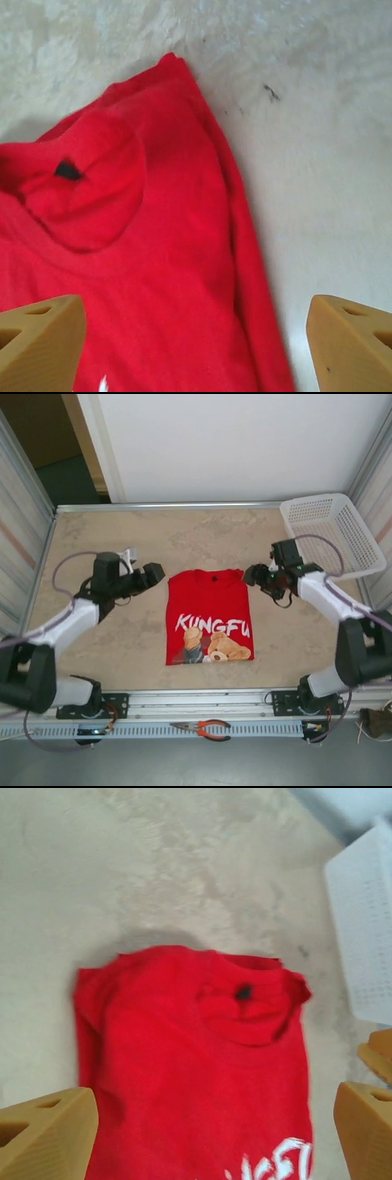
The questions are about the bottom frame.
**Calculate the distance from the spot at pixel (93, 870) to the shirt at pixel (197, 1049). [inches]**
6.1 inches

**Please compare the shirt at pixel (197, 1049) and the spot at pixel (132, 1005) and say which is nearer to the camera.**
the spot at pixel (132, 1005)

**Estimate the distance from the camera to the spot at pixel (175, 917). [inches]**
10.9 inches

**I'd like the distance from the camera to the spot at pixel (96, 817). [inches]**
9.2 inches

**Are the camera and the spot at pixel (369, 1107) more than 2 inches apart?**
yes

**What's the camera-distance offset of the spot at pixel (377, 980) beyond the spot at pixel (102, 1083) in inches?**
11.6 inches

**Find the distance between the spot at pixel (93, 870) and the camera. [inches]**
8.9 inches

